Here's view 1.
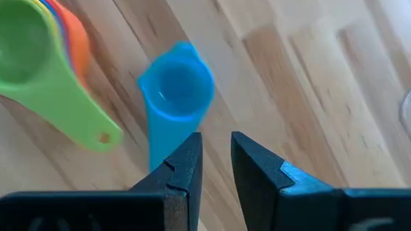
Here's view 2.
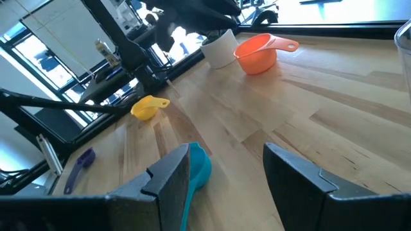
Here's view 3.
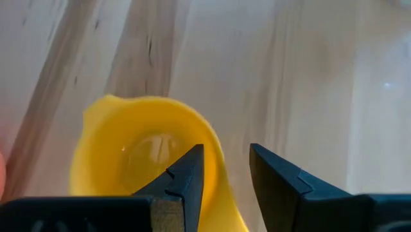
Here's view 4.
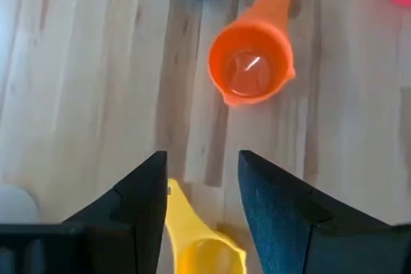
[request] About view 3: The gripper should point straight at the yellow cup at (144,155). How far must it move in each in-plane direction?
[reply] I'd say 52 millimetres to the left and 13 millimetres down.
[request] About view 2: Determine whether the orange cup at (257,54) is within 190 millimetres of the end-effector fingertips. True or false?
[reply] False
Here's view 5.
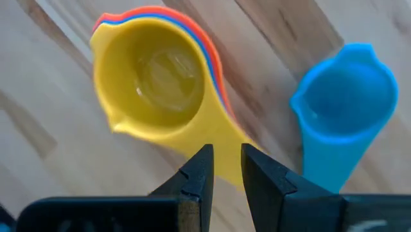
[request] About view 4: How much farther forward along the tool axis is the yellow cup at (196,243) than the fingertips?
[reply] 147 millimetres in the pointing direction.
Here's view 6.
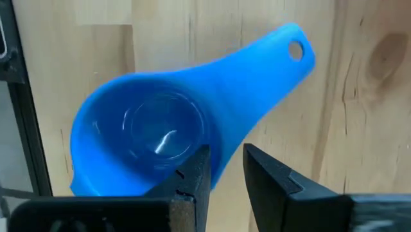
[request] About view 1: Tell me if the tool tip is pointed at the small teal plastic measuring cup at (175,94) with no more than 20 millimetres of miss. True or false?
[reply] False
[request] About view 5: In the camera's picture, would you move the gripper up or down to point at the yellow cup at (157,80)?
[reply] Direction: up.
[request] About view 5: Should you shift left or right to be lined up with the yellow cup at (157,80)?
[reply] Left, judging by the image.
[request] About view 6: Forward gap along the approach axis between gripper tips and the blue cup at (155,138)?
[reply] 36 millimetres more.
